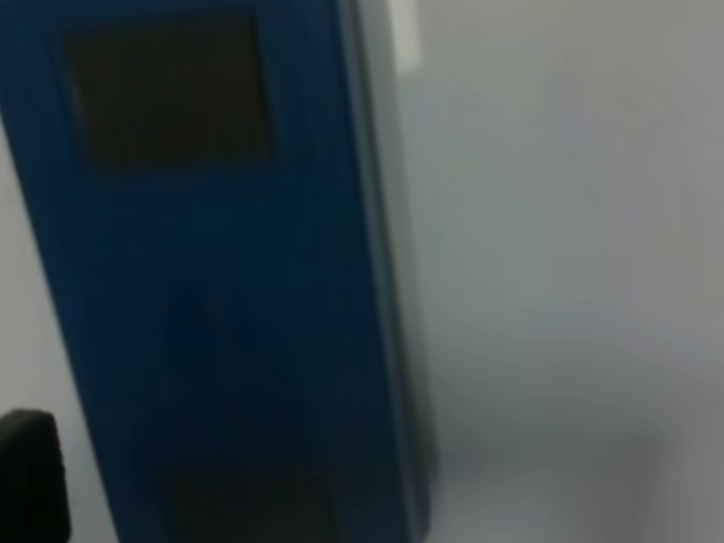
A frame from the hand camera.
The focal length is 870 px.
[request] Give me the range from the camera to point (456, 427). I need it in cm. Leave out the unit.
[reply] 16.0
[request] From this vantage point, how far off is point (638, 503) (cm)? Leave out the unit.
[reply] 15.6
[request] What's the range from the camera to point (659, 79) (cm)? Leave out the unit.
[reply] 13.2
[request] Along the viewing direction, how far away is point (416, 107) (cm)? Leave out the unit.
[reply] 14.2
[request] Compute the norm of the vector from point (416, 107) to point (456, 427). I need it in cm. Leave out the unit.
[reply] 5.8
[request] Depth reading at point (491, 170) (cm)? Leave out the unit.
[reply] 14.4
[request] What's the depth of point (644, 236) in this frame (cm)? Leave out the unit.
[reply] 14.0
